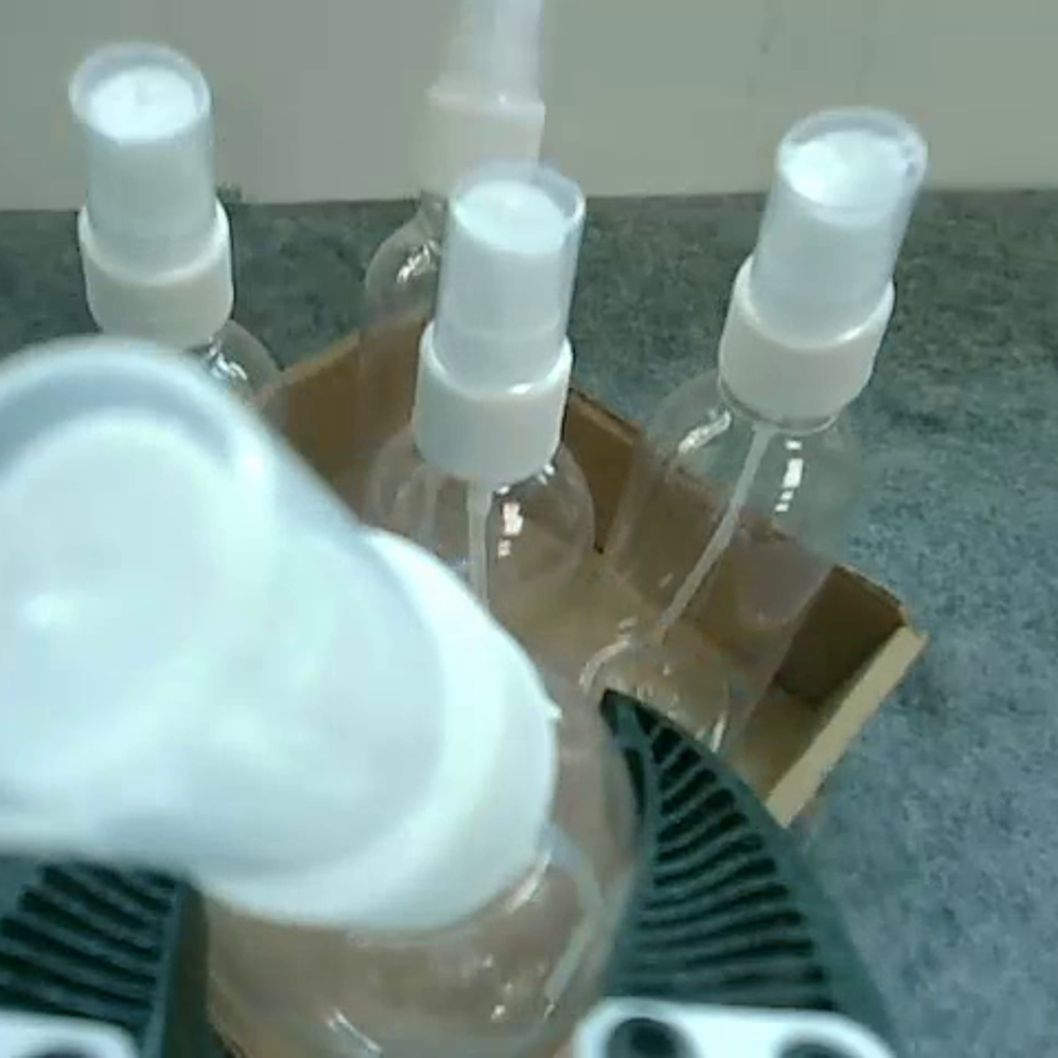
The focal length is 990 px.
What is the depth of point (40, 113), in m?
0.34
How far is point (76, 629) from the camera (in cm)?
6.5
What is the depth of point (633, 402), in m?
0.31
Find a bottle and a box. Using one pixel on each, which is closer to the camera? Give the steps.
Bottle: pixel (155, 232), depth ≈ 14.2 cm
Box: pixel (856, 644), depth ≈ 22.5 cm
Comparison: 14.2 < 22.5
Closer: bottle
